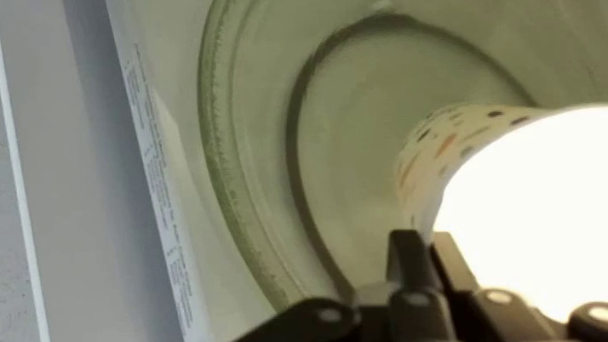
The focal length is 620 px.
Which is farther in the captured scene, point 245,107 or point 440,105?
point 440,105

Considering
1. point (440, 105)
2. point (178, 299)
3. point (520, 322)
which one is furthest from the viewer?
point (440, 105)

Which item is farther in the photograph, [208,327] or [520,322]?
[208,327]

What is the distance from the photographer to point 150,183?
255mm

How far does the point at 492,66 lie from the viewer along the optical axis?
0.342m

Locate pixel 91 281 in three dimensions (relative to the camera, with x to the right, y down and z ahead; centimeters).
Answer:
(-8.5, 4.4, 24.8)

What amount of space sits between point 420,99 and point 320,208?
8.8 cm

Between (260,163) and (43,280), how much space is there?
3.76 inches

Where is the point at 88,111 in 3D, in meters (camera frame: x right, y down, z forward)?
(-0.095, -0.026, 0.277)

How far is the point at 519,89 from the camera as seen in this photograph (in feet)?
1.130

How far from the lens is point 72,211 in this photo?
256mm

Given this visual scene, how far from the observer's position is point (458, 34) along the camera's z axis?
0.339 meters

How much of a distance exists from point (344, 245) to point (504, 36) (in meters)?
0.180

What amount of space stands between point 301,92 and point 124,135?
0.081m

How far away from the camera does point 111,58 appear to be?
0.961ft

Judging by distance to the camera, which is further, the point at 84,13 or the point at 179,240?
the point at 84,13

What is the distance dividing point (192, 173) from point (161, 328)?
0.067 m

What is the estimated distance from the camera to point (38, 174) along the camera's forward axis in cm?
25.7

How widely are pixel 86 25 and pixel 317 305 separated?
8.80 inches

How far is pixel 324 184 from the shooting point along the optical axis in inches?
10.24

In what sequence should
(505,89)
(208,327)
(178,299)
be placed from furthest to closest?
1. (505,89)
2. (178,299)
3. (208,327)

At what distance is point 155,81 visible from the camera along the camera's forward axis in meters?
0.247

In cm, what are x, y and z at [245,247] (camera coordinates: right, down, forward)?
(-2.2, 2.8, 23.0)
